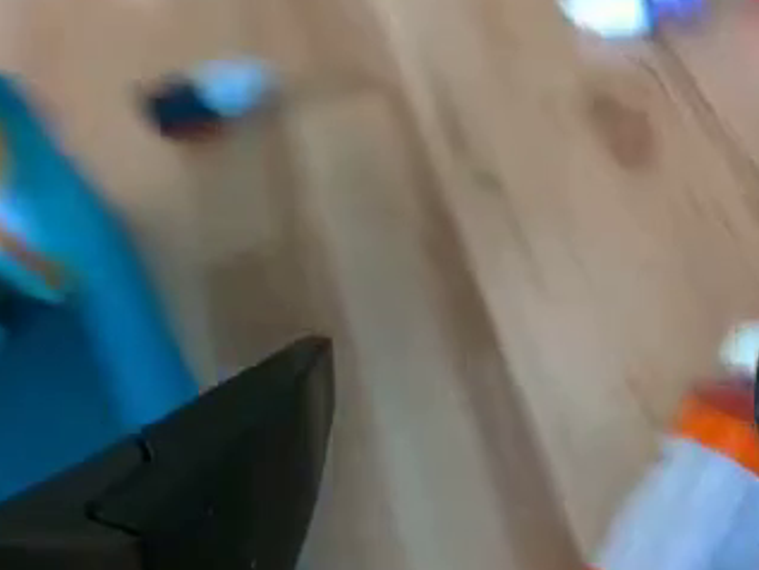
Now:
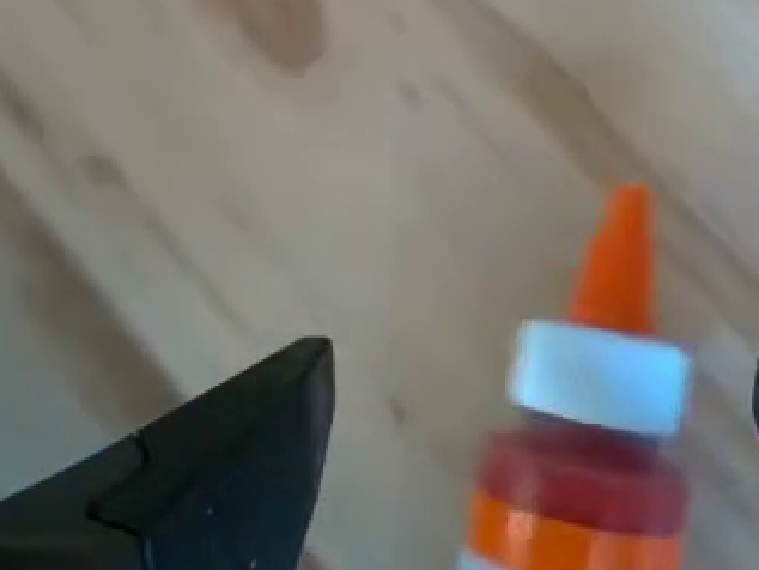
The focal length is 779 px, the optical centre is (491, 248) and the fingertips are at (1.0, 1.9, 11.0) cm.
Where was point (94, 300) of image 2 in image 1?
[460, 252]
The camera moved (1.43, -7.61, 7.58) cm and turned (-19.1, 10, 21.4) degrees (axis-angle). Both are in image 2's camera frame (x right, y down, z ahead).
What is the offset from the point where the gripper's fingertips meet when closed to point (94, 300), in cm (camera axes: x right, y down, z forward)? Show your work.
In image 1: (460, 252)
Lens distortion: small
Without the rotation = (460, 252) rotated by (19.1, -10, -21.4) degrees = (271, 25)
Disparity in y = 25 − 300 = -275 px
Pixels from centre = 25 − 248 = -223 px
Depth = (focal length × move down − pixels from centre × move ahead) / disparity = (779 × (-7.61) − (-223) × 7.58) / (-275) = (-5928.19 − (-1690.34)) / (-275) = -4237.85 / (-275) = 15.4 cm
Right of the camera = (x − centre x) × depth / focal length = (94 − 491) × 15.4 / 779 = -7.8 cm
Down from the camera = (y − centre y) × depth / focal length = (300 − 248) × 15.4 / 779 = 1.0 cm
From the fingertips = (right, down, depth) − fingertips = (-7.8, 1.0, 15.4) − (1.0, 1.9, 11.0) = (-8.8, -0.9, 4.4) cm
Between the fingers? no
